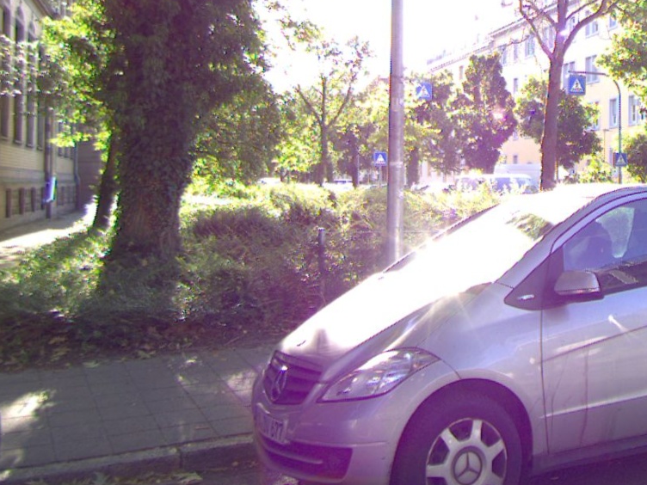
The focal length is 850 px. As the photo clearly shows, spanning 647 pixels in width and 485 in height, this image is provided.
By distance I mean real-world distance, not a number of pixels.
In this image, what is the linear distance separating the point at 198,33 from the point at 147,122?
3.79ft

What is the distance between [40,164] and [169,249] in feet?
70.1

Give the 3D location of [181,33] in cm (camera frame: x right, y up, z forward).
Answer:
(-158, 231, 1003)

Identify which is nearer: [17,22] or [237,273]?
[237,273]

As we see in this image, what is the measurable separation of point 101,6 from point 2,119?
14.2m

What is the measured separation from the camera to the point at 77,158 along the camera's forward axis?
132 feet

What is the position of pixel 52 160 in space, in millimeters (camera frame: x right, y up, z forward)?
(-9642, 3016, 33422)

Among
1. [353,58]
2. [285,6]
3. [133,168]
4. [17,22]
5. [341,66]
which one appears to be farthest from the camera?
[341,66]

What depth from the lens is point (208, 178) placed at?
2621 cm

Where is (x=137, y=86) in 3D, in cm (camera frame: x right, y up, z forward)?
(-202, 169, 989)

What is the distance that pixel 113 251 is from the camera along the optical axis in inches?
396

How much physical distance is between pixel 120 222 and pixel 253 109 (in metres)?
10.8

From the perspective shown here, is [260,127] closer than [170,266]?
No

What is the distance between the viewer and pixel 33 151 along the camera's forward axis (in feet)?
93.6

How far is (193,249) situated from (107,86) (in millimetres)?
1924

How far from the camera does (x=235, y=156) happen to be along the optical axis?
20951mm

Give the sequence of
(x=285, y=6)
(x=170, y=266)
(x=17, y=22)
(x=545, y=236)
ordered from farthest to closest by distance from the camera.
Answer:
(x=17, y=22) > (x=285, y=6) > (x=170, y=266) > (x=545, y=236)

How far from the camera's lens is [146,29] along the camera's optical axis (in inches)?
371

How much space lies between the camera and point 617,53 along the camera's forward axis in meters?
30.1

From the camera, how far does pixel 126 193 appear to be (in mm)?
10292

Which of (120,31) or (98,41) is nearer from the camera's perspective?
(120,31)

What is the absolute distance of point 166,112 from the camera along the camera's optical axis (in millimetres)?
10253

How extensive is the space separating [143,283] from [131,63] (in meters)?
3.04
